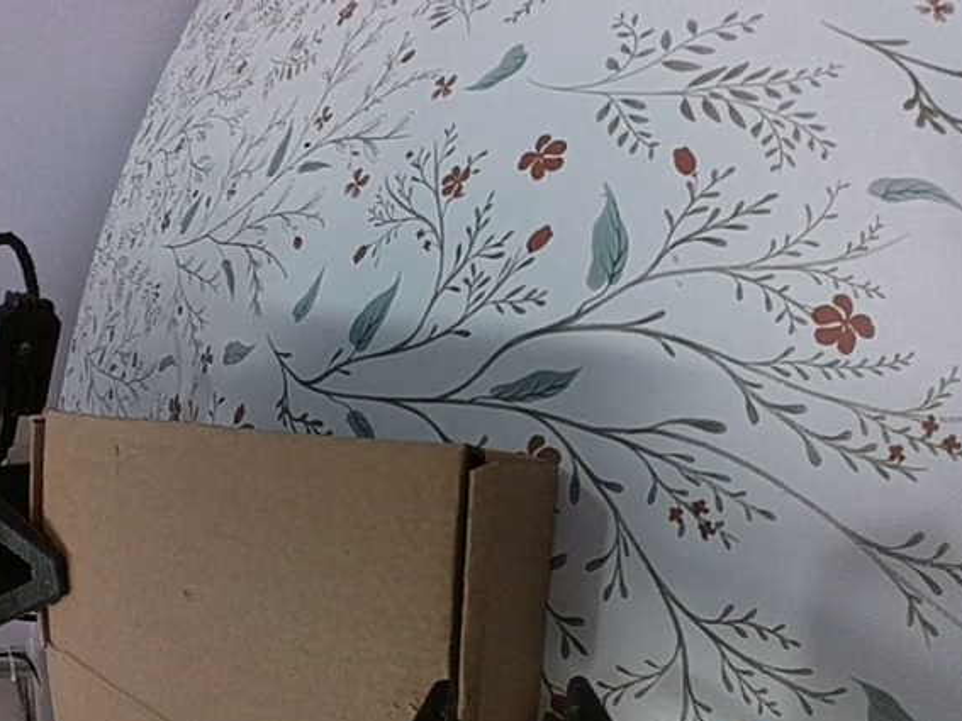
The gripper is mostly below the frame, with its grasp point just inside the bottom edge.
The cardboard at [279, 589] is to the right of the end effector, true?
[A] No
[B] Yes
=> A
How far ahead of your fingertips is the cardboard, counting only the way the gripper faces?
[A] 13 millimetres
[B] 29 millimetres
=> B
